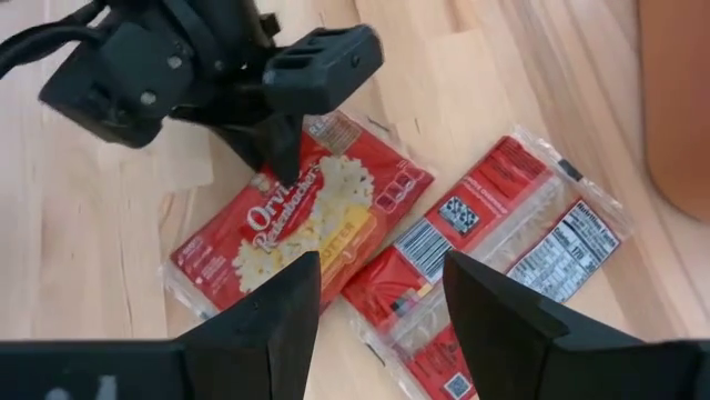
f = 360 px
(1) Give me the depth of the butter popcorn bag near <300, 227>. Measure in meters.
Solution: Roughly 0.249 m.
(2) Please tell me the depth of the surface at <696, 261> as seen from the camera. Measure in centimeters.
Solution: Maybe 23.4 cm.
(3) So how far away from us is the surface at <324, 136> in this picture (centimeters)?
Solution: I'd estimate 26.7 cm.
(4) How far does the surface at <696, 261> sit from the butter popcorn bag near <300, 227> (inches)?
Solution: It's about 10.4 in.
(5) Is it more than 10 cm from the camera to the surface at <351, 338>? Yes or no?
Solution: Yes.
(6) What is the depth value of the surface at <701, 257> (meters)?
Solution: Estimated at 0.234 m.
